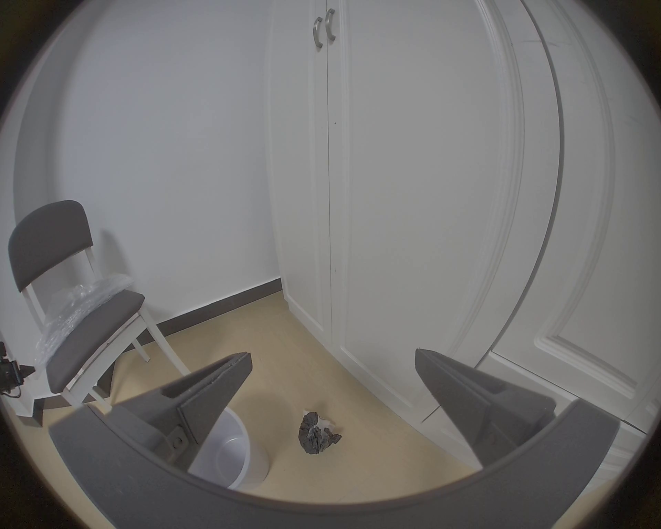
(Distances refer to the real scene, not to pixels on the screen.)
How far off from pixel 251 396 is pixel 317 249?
584mm

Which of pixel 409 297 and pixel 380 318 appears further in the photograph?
pixel 380 318

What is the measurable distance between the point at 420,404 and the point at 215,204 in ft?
3.493

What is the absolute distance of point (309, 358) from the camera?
0.691 m

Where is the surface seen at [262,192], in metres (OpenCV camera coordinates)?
(-0.349, -0.369, 0.839)

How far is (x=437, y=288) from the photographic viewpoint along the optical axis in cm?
26.3

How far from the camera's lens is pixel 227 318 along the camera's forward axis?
894 mm

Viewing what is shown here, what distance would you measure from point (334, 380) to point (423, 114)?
30.65 inches

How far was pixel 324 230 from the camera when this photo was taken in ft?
1.511

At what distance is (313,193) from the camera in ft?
1.464

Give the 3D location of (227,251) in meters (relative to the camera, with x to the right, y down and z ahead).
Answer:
(-0.529, -0.068, 0.828)

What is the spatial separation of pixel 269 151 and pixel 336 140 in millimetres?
387

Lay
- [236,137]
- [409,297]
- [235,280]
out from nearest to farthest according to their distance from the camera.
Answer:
1. [409,297]
2. [236,137]
3. [235,280]

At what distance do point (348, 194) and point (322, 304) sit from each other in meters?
0.378

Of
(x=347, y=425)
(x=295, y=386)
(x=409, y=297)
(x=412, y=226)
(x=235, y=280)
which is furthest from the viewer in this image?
(x=235, y=280)

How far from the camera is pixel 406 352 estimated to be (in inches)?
14.00

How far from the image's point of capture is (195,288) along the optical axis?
77.4 centimetres

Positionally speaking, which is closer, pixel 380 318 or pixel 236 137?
pixel 380 318

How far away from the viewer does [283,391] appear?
0.555 meters

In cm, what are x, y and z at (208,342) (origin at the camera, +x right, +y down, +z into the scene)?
(-60.4, 38.3, 72.8)

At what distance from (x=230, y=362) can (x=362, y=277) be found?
354 mm

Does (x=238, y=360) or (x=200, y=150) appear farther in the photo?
(x=200, y=150)

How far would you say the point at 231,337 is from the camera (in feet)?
2.528
